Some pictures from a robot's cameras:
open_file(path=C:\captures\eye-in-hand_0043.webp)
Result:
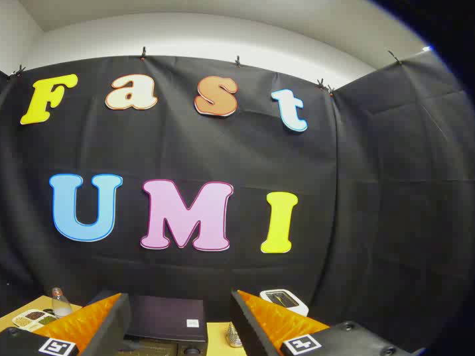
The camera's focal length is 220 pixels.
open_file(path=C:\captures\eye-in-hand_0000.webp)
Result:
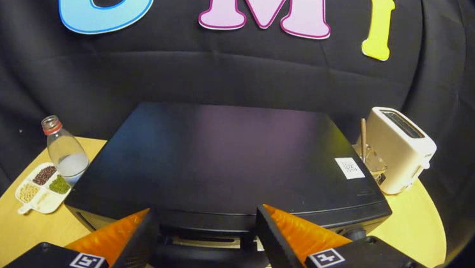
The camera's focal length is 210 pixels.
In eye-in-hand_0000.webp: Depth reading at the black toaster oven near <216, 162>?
About 215mm.

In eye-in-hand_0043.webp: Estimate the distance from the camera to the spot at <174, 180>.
866mm from the camera.

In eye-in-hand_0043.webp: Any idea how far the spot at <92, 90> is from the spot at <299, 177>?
Best guess: 1154mm.

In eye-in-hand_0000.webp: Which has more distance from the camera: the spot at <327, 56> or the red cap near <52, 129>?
Probably the spot at <327, 56>.

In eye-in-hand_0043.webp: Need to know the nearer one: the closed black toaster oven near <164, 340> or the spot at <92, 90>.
The nearer one is the closed black toaster oven near <164, 340>.

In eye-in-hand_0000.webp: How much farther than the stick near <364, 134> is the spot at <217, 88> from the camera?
Just about 110mm.

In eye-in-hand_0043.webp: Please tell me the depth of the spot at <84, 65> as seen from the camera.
Approximately 875mm.

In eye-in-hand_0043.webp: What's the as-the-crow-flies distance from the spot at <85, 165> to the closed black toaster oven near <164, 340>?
Around 834mm.

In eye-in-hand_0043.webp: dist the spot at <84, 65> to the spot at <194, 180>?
Best guess: 1031mm.

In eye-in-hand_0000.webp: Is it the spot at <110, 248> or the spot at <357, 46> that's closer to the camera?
That would be the spot at <110, 248>.

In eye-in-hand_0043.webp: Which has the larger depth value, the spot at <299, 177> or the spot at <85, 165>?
It's the spot at <299, 177>.

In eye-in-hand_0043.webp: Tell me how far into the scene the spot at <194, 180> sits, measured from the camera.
It's about 892mm away.

